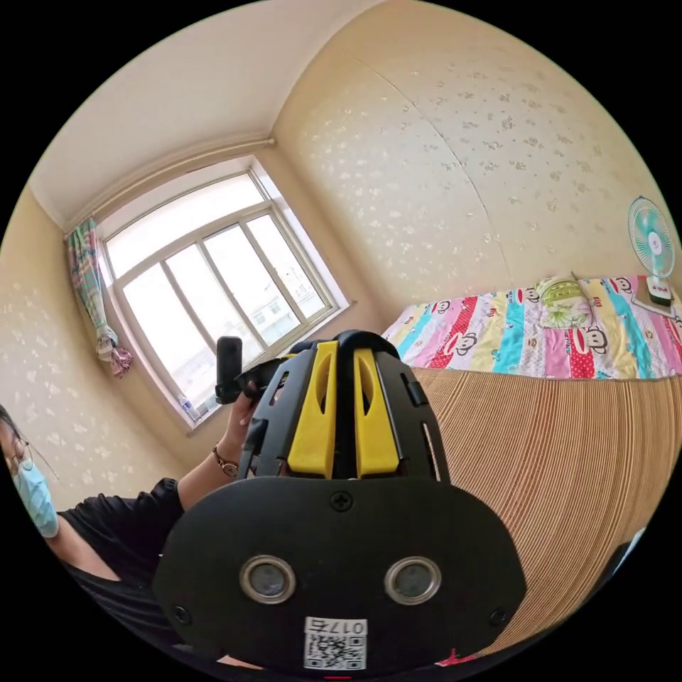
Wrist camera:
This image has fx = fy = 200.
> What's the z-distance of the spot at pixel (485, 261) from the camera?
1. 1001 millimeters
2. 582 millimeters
1. 1001 millimeters
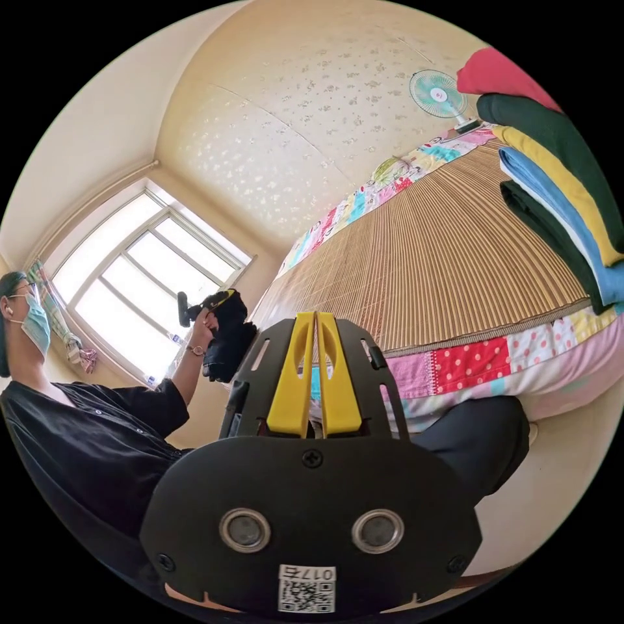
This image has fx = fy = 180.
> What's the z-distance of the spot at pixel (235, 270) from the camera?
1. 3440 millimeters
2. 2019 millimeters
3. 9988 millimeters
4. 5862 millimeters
2. 2019 millimeters
